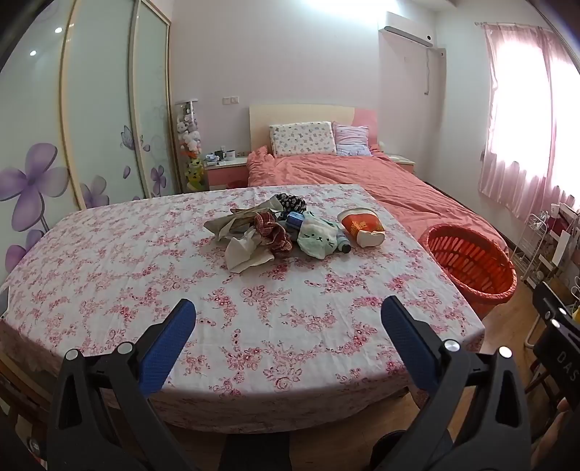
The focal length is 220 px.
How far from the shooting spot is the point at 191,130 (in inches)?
76.69

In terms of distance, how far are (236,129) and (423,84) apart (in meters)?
2.602

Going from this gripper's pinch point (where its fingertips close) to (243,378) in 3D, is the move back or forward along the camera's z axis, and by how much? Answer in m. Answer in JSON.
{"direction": "forward", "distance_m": 0.068}

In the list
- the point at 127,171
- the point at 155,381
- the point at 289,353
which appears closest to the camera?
the point at 155,381

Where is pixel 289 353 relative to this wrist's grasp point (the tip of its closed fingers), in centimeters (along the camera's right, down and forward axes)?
(0.1, 9.6, 9.7)

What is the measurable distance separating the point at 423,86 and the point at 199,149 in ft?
10.001

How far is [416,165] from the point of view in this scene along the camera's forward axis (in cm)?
279.0

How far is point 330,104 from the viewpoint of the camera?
220.5 centimetres

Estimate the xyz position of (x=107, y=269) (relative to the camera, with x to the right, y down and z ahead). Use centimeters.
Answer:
(-35.8, 6.3, 33.1)

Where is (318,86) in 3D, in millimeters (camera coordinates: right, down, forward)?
(331, -1681, 2075)

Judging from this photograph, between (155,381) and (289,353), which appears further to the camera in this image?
(289,353)

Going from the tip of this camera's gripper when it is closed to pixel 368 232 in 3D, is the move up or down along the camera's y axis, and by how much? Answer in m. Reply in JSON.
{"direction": "up", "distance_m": 0.044}

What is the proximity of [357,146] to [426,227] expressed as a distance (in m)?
1.583

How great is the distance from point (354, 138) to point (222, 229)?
2300 mm

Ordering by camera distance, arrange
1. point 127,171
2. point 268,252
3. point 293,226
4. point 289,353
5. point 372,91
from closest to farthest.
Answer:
1. point 289,353
2. point 268,252
3. point 293,226
4. point 127,171
5. point 372,91

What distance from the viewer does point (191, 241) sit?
1.366ft

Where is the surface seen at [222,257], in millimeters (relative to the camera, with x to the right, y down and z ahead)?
(-116, 35, 375)

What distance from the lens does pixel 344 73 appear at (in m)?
2.013

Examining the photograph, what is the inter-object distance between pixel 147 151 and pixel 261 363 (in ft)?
6.387

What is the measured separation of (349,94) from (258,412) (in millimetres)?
2813

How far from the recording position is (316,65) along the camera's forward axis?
1.938 metres

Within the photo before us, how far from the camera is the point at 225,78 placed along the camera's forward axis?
1.868 metres

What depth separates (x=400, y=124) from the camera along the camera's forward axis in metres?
2.434

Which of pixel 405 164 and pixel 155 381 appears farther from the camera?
pixel 405 164

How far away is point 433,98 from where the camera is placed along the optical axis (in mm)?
2243

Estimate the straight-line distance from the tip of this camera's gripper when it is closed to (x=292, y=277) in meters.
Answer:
0.208

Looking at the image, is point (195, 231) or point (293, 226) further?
point (195, 231)
